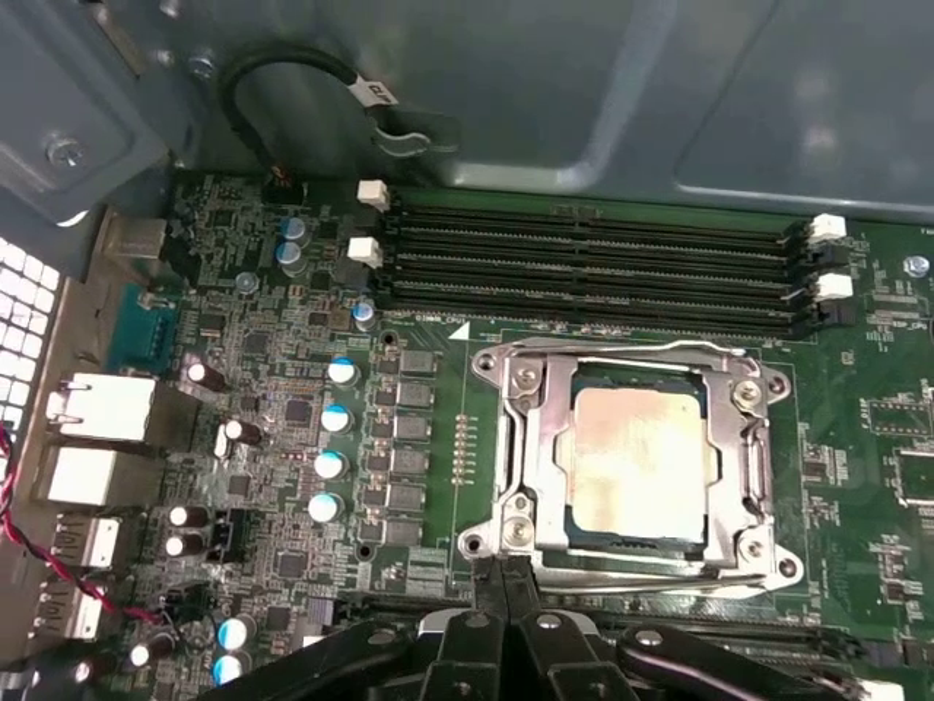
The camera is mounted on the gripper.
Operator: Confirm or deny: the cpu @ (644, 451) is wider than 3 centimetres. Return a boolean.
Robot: true
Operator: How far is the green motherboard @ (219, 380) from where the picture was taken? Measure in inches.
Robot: approx. 7.1 inches
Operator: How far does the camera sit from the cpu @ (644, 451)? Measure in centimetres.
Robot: approx. 17.2 centimetres
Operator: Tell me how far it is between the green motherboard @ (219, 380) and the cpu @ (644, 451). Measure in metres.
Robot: approx. 0.132 metres
